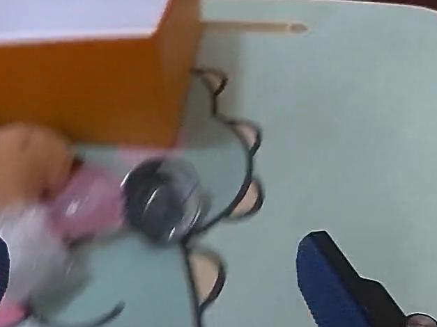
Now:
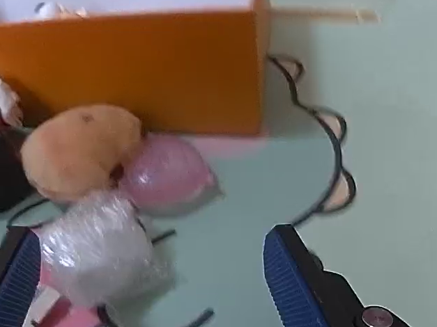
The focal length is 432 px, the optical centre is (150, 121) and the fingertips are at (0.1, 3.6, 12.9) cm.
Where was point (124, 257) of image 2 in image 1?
[46, 258]
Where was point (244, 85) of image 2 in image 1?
[158, 99]
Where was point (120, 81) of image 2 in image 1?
[49, 97]
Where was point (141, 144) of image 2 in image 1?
[67, 157]
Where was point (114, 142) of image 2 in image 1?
[40, 155]
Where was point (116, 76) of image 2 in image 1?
[46, 93]
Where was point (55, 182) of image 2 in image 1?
out of view
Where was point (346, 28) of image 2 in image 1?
[275, 39]
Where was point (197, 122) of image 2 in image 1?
[119, 134]
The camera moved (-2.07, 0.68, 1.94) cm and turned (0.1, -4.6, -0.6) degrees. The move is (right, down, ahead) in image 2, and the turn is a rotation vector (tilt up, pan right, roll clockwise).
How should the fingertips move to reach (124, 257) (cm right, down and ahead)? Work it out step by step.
In image 1: (46, 258)
Lens distortion: too large to triangulate
Estimated depth ≈ 14.3 cm
Right of the camera ≈ -0.9 cm
Down from the camera ≈ 4.7 cm
Offset = (right, down, depth) - fingertips = (-0.9, 4.7, 14.3) - (0.1, 3.6, 12.9) = (-1.0, 1.1, 1.4) cm
If I closed now, would that point be between the fingertips? maybe
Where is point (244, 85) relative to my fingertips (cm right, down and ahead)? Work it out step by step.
In image 1: (158, 99)
Lens distortion: small
Without the rotation = (158, 99) rotated by (-0.1, 4.6, 0.6) degrees = (193, 100)
Disparity in x = 193 - 244 = -51 px
Pixels from centre = 193 - 150 = 43 px
Depth = (focal length * move right - pixels from centre * move ahead) / disparity = (432 * (-2.07) - 43 * 1.94) / (-51) = (-894.24 - 83.42) / (-51) = -977.66 / (-51) = 19.2 cm
Right of the camera = (x - centre x) * depth / focal length = (244 - 150) * 19.2 / 432 = 4.2 cm
Down from the camera = (y - centre y) * depth / focal length = (85 - 121) * 19.2 / 432 = -1.6 cm
Offset = (right, down, depth) - fingertips = (4.2, -1.6, 19.2) - (0.1, 3.6, 12.9) = (4.1, -5.2, 6.3) cm
If I closed now, would that point be between the fingertips? no
